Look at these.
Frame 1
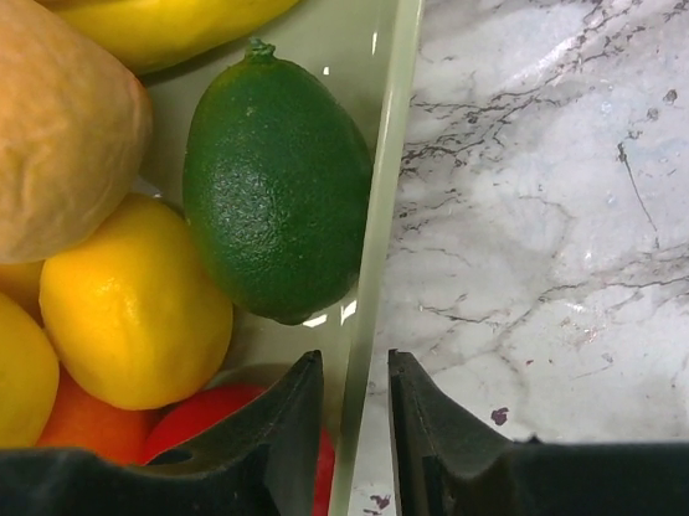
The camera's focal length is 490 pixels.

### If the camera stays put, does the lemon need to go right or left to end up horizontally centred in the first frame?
right

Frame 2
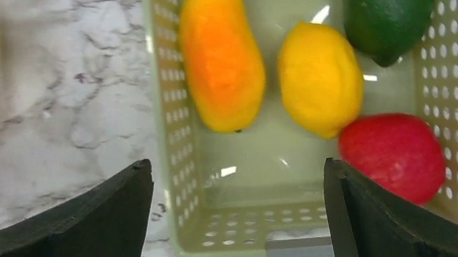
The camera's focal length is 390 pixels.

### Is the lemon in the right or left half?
right

